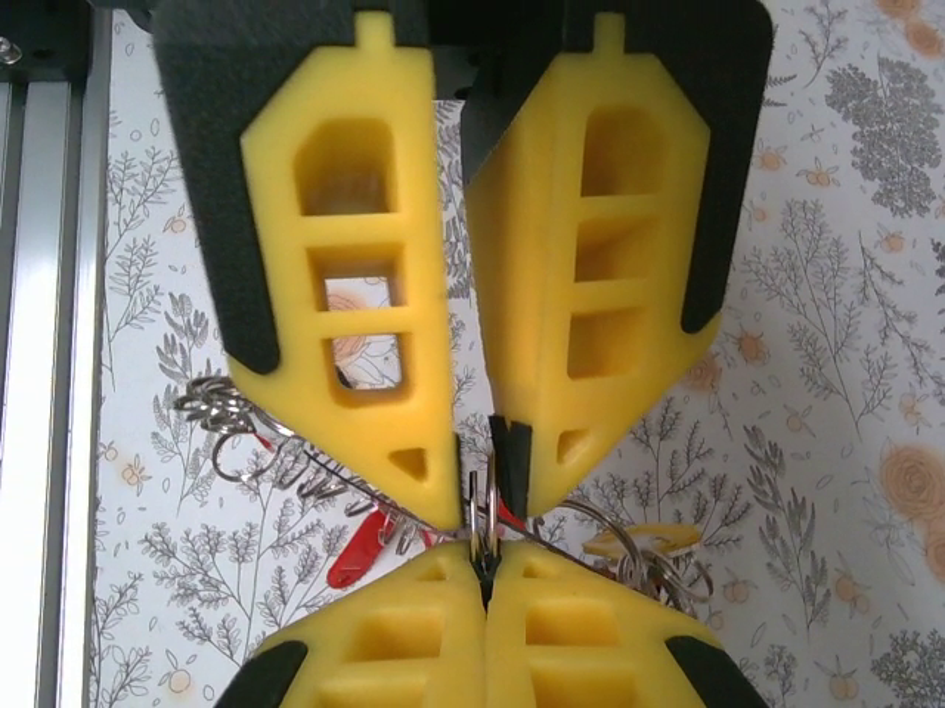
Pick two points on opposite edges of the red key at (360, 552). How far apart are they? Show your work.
Actual size ≈ 4.0 cm
Opposite edges: (337, 587), (387, 514)
Size in the image = √((387 − 337)² + (587 − 514)²) = 88 px
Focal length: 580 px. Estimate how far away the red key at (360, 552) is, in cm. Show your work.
Distance = focal length × actual size ÷ size in the image = 580 × 4.0 ÷ 88 = 26.4 cm
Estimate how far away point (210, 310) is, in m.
0.299
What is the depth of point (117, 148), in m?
0.317
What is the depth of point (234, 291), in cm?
6.2
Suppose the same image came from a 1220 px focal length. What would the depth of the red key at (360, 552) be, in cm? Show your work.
Distance = focal length × actual size ÷ size in the image = 1220 × 4.0 ÷ 88 = 55.5 cm
